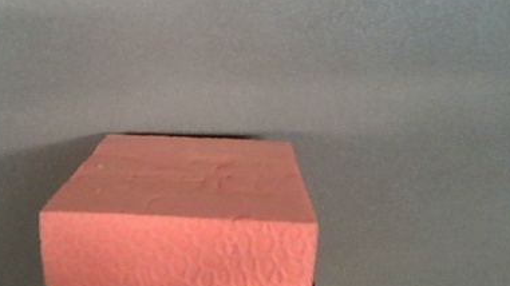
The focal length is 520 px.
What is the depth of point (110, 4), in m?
0.165
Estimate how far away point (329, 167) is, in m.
0.187
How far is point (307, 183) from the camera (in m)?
0.187
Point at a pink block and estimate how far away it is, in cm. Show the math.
Location: (180, 239)
Endpoints: (44, 273), (312, 273)
Size in pixels = 312 - 44 = 268 px
Actual size ≈ 5.8 cm
Depth = focal length × actual size / size in pixels = 520 × 5.8 / 268 = 11.3 cm
